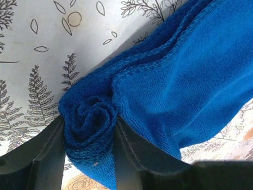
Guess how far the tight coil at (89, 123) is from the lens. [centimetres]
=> 13.2
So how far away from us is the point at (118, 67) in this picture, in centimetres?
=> 13.3
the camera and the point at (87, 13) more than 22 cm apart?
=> no
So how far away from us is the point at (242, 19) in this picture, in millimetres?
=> 158
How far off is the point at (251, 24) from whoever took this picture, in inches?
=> 6.5
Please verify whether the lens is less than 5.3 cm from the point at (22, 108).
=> no
